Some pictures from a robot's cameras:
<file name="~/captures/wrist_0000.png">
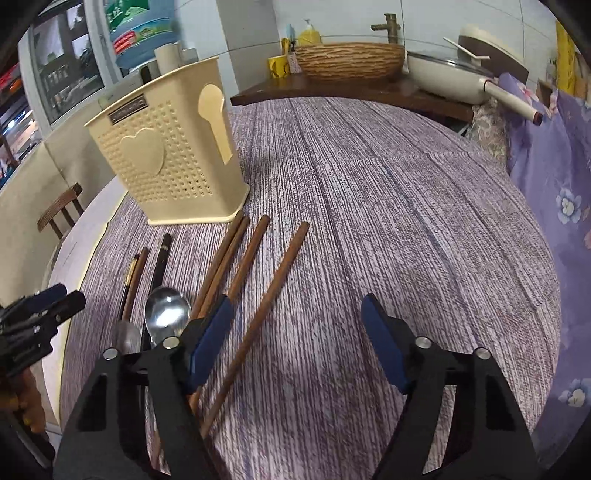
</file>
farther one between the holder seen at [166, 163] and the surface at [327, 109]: The surface at [327, 109]
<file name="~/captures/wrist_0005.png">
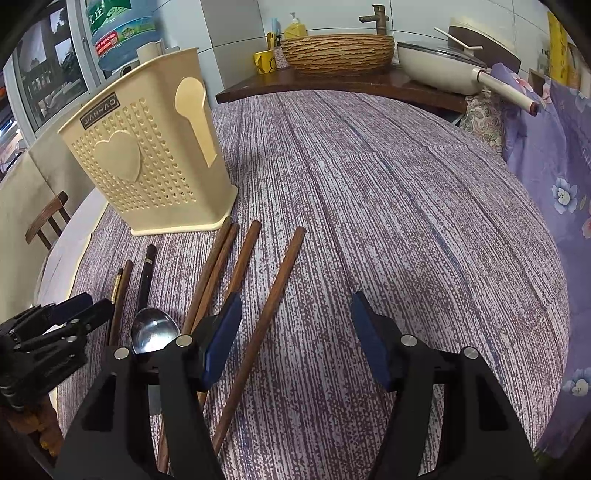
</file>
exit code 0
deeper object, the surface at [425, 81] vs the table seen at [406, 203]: The surface at [425, 81]
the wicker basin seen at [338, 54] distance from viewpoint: 464 millimeters
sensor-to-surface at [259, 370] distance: 120 millimeters
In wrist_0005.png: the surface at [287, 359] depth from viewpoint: 123 millimeters
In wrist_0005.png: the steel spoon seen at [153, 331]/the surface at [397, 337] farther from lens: The steel spoon seen at [153, 331]
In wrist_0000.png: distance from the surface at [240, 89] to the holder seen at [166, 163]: 754 millimeters
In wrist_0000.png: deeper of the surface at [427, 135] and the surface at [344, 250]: The surface at [427, 135]
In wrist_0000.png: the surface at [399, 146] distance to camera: 282 millimeters
